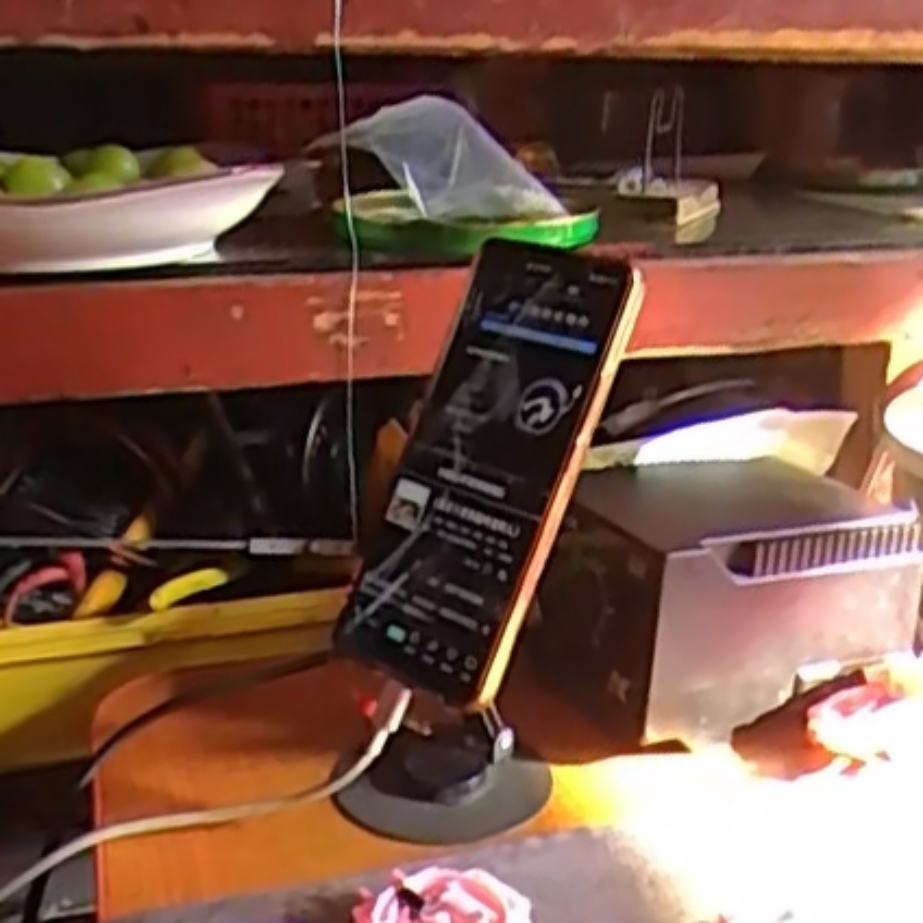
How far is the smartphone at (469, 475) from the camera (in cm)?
45.9
